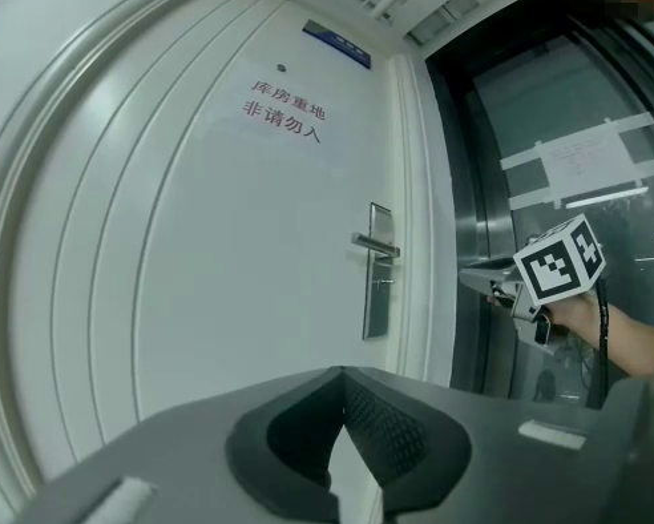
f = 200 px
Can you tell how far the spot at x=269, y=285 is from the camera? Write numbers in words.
Thirty-five centimetres
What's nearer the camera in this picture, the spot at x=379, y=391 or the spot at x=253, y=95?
The spot at x=379, y=391
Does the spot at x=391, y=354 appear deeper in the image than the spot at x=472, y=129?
No
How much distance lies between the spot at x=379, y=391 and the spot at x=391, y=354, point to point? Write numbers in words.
Forty-three centimetres
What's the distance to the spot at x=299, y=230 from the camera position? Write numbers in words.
Thirty-nine centimetres
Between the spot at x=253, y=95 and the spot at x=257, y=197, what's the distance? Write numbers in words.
Twenty-six centimetres
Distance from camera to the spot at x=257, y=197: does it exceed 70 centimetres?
No
